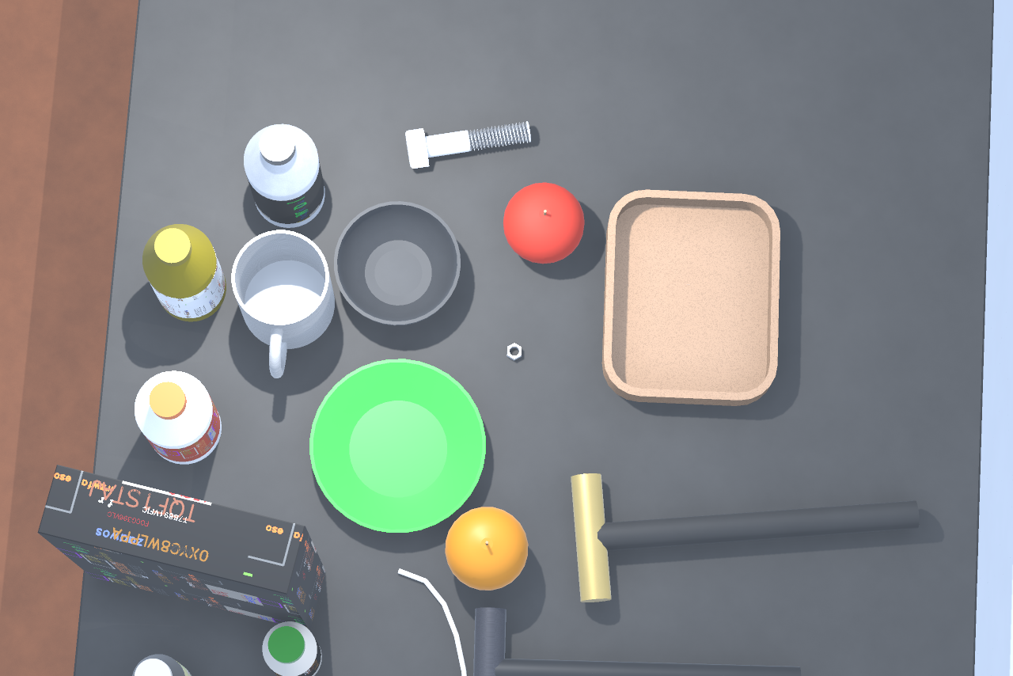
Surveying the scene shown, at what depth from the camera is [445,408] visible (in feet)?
7.763

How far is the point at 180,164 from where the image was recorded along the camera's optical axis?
2417 millimetres

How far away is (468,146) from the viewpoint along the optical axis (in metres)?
2.402

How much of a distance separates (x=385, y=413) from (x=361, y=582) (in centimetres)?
15.1

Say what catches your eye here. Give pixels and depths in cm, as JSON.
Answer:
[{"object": "mug", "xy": [283, 292], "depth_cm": 239.1}]

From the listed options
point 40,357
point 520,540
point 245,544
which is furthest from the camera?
point 40,357

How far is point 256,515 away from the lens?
6.727ft

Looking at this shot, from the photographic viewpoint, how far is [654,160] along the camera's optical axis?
2425 millimetres

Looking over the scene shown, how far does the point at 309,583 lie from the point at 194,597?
0.124 meters

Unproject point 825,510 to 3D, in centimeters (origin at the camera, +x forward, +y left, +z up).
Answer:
(234.0, -27.9, -15.1)

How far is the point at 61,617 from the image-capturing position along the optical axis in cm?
305.5

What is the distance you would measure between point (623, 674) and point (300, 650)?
292 mm

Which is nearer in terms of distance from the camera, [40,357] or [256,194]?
[256,194]

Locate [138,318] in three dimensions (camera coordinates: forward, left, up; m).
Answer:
(2.388, 0.329, 0.017)

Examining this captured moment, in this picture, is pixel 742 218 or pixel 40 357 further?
pixel 40 357

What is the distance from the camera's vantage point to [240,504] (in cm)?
235.6

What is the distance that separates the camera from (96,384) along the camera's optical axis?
3.110 metres

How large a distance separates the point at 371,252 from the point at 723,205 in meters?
0.319
